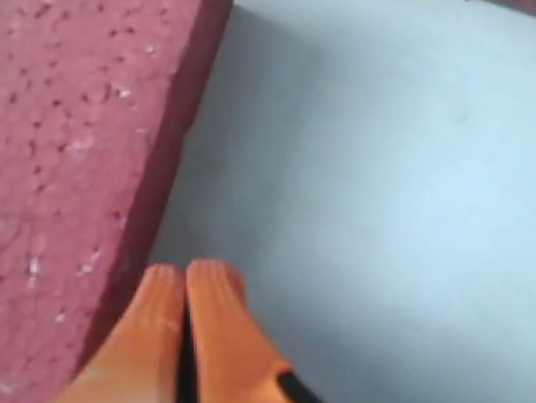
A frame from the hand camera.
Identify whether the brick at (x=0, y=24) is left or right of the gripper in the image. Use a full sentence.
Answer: To line up with the brick at (x=0, y=24), the gripper must shift left.
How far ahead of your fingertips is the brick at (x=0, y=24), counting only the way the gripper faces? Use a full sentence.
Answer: The forward offset of the brick at (x=0, y=24) from the gripper's fingertips along the gripper's pointing direction is 2.2 cm.
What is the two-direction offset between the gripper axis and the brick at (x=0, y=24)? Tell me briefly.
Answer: It's 3.5 cm to the left and 4.9 cm up.
